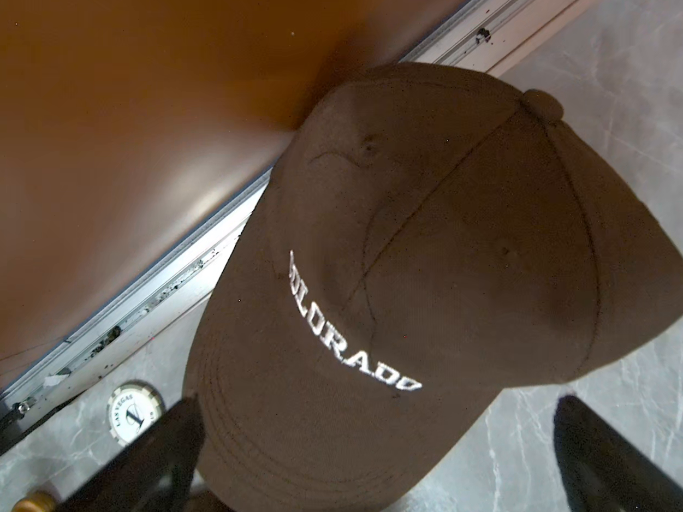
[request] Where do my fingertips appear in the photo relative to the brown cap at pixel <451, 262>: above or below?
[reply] In the photo, the fingertips are below the brown cap at pixel <451, 262>.
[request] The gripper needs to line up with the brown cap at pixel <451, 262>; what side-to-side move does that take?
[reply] Roughly 22 millimetres right for the brown cap at pixel <451, 262>.
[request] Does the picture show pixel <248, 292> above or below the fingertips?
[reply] In the picture, pixel <248, 292> is above the fingertips.
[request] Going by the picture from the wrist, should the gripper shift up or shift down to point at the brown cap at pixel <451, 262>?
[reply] Up, in its own frame.
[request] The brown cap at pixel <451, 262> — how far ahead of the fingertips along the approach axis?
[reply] 33 millimetres more.
